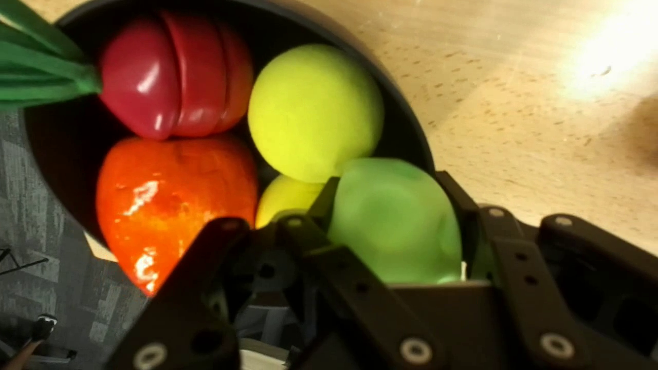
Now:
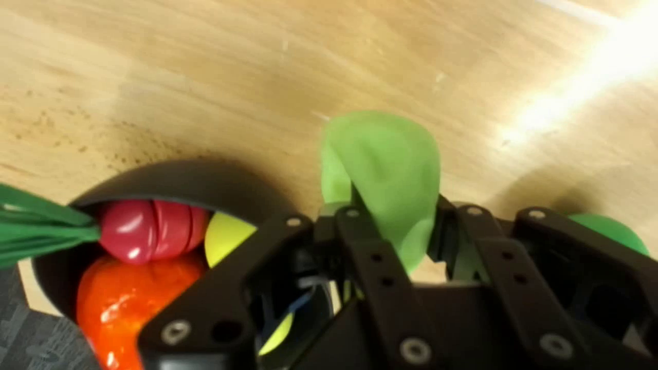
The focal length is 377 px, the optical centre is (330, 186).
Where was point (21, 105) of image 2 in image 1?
out of view
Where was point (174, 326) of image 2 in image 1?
on the gripper
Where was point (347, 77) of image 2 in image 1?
out of view
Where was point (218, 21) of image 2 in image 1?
out of view
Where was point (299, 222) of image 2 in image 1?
on the gripper
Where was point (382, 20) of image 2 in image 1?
out of view
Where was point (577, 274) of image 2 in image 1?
on the gripper
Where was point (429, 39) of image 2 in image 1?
out of view
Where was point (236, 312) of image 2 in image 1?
on the gripper
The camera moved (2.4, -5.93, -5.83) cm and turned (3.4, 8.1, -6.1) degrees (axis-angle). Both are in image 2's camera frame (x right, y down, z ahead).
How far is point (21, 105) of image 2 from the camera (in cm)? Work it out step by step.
Match in image 1: out of view, so can't triangulate
Depth by eye ≈ 21.0 cm
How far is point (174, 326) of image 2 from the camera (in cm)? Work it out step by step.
Match in image 1: it moves with the camera, so can't triangulate
Depth by eye ≈ 8.1 cm
